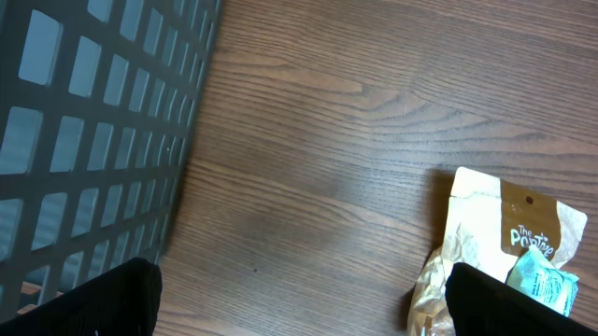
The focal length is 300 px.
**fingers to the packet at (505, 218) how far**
About 239mm.

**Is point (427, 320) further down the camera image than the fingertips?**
Yes.

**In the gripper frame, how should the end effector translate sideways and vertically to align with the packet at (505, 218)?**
176mm right and 79mm down.

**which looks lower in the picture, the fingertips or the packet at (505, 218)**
The fingertips.

